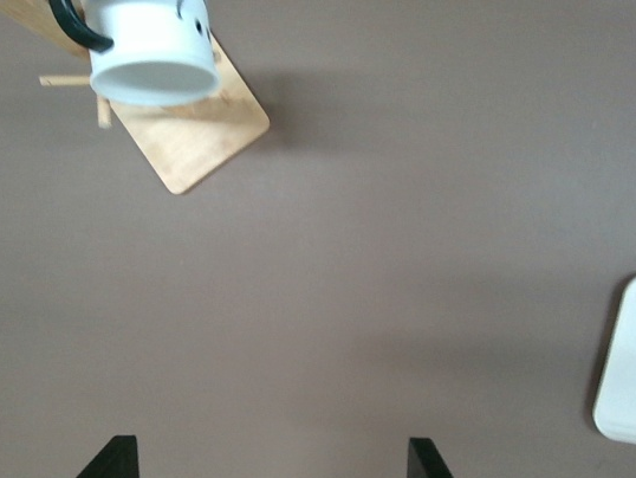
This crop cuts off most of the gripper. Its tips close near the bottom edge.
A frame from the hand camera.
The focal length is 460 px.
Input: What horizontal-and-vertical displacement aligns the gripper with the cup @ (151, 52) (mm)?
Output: 90 millimeters to the left; 207 millimeters up
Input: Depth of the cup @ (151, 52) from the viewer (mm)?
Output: Approximately 304 millimeters
